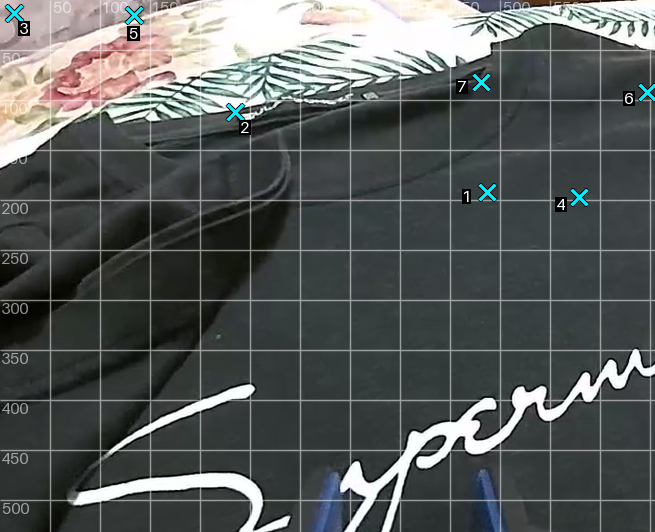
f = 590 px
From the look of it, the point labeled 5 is 1791 mm from the camera.
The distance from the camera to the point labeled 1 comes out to 192 mm.
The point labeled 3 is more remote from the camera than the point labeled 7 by 1376 mm.
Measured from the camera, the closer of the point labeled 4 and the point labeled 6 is the point labeled 4.
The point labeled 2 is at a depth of 244 mm.
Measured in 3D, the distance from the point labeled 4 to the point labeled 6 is 77 mm.
